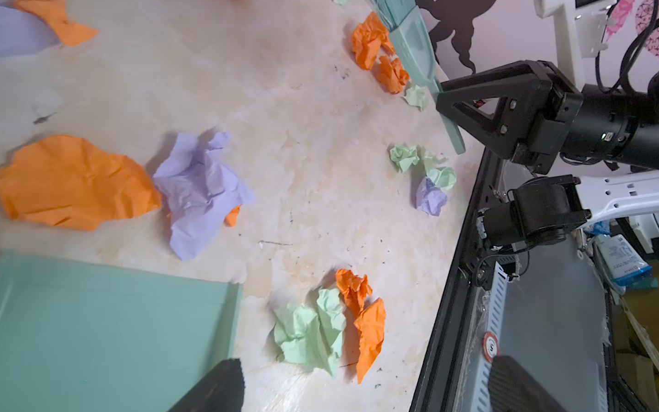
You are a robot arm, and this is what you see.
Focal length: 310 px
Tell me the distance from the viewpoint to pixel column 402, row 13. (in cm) 21.7
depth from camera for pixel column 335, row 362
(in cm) 28.0
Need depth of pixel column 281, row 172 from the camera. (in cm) 33.8
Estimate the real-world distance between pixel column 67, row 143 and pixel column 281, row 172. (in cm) 16.6
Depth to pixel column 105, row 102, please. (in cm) 27.2
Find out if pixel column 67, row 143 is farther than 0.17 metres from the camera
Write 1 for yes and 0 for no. 1
